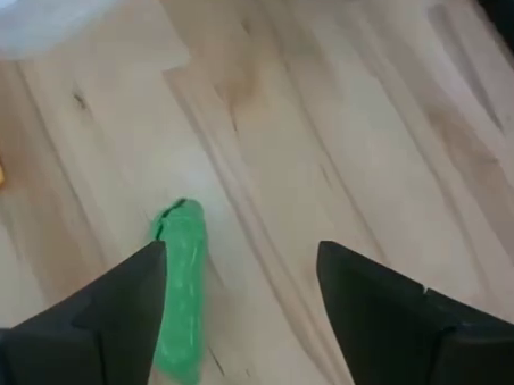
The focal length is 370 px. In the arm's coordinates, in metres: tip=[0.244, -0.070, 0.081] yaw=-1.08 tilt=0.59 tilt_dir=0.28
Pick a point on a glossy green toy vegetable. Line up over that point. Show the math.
Glossy green toy vegetable: at (177, 225)
Spot straight below the gripper: (207, 264)
Offset right in the picture ~ -0.015 m
Offset up in the picture ~ 0.018 m
Picture right, in the arm's axes = (cos(yaw), sin(yaw)) = (cos(-1.08), sin(-1.08)) = (0.471, -0.882)
Picture up, in the arm's axes = (-sin(yaw), cos(yaw)) = (0.882, 0.471)
Move = offset right * picture right + offset up * picture up = -0.015 * (0.471, -0.882) + 0.018 * (0.882, 0.471) = (0.009, 0.022) m
Goal = tip + move = (0.244, -0.070) + (0.009, 0.022) = (0.253, -0.048) m
Length of the move = sqrt(0.009**2 + 0.022**2) = 0.024 m
Already lined up (within 0.02 m)? 0.024 >= 0.02, so no
